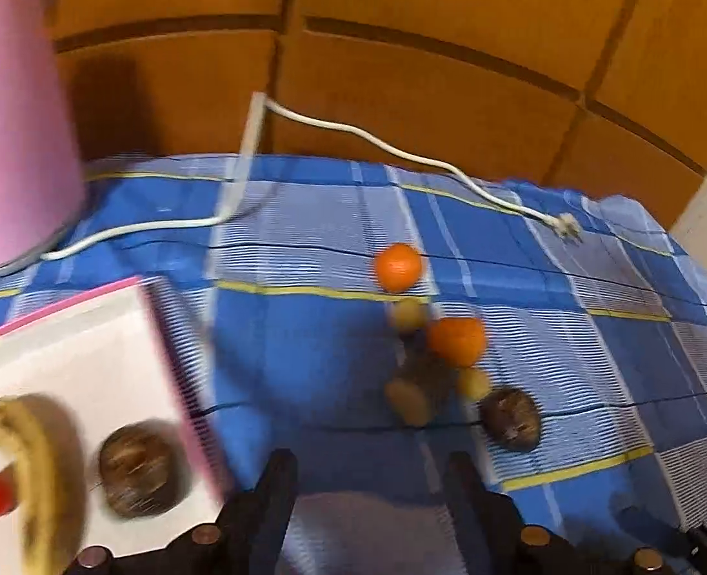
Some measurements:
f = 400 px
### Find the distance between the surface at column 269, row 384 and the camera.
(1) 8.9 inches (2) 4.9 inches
1

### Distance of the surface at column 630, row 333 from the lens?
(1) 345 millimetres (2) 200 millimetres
1

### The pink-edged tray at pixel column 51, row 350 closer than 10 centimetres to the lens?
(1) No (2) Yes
1

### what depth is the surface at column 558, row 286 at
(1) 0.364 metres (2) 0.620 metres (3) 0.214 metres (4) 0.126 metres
1

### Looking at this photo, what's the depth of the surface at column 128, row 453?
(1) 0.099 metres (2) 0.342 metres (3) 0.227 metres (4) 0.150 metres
4

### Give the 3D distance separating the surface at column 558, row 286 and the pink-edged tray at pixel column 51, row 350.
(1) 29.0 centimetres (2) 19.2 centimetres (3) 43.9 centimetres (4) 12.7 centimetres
3

